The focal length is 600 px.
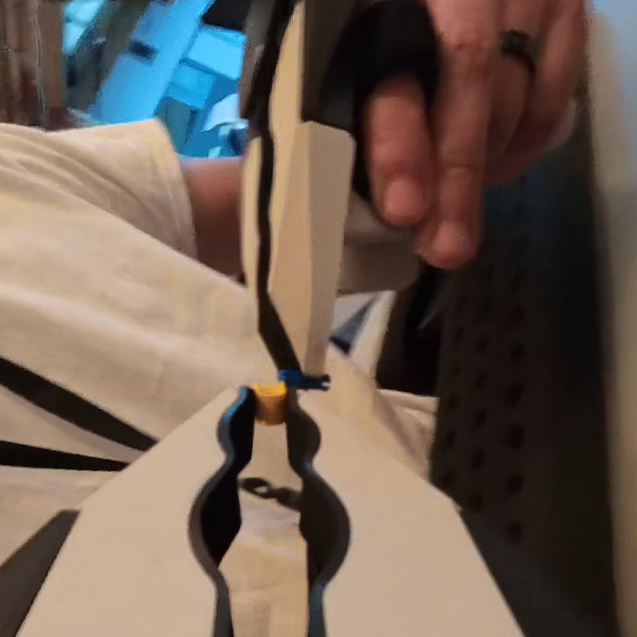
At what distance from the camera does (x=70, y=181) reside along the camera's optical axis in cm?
39.9

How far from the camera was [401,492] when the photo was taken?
9.6cm

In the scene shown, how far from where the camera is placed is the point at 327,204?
0.558ft

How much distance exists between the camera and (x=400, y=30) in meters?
0.18

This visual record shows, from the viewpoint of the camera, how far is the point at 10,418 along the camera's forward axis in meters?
0.29

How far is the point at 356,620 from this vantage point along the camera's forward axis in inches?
2.75

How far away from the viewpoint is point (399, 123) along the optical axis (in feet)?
0.58

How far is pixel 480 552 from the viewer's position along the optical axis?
0.273 ft

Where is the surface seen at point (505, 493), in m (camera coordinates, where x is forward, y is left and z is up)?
(0.232, -0.073, -0.071)

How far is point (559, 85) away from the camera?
0.732ft
